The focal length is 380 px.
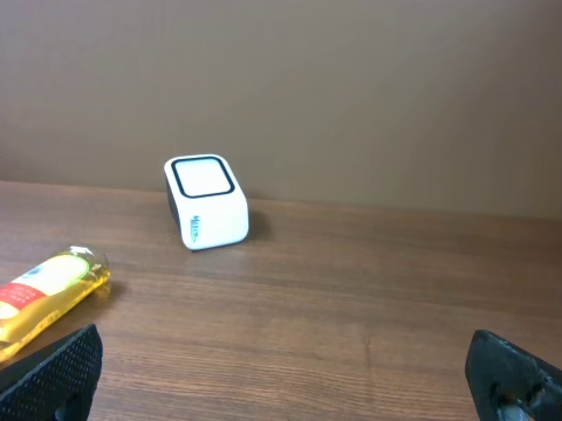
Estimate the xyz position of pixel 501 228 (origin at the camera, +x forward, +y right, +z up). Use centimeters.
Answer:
(57.4, 33.7, -2.8)

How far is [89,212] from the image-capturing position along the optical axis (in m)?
0.564

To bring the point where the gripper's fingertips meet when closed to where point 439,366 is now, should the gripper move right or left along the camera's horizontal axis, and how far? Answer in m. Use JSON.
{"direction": "right", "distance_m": 0.138}

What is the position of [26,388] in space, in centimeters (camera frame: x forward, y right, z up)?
(6.9, -4.6, -3.2)

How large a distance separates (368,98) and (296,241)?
232 mm

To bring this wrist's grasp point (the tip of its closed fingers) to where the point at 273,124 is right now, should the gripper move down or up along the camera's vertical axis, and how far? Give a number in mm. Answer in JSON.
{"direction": "up", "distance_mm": 165}

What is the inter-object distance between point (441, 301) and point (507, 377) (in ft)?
1.187

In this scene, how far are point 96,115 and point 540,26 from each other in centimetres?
64.4

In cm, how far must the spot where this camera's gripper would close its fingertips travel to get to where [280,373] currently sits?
24.3

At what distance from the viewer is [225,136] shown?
595 mm

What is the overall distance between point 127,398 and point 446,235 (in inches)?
17.87

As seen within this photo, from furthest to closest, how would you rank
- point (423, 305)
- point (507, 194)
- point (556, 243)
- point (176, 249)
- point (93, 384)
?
point (507, 194) → point (556, 243) → point (176, 249) → point (423, 305) → point (93, 384)

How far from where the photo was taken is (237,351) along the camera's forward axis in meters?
0.335

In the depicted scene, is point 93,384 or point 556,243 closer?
point 93,384

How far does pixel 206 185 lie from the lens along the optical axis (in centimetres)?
49.5

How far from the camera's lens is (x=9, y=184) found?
644 millimetres

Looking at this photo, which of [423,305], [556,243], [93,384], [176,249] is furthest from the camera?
[556,243]

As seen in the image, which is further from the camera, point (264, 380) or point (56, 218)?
point (56, 218)

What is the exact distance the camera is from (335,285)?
42.8 centimetres

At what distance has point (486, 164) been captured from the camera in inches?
22.62

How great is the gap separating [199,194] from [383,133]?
11.33 inches

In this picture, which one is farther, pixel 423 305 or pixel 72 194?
pixel 72 194

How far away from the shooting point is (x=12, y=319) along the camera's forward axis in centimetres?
30.9

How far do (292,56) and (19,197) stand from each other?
1.561ft

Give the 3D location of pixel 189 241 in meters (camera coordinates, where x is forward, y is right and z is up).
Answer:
(0.472, -0.114, -0.038)

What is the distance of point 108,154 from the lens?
2.057ft

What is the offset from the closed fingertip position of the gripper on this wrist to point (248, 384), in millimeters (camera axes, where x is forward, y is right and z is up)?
(210, -27, -105)
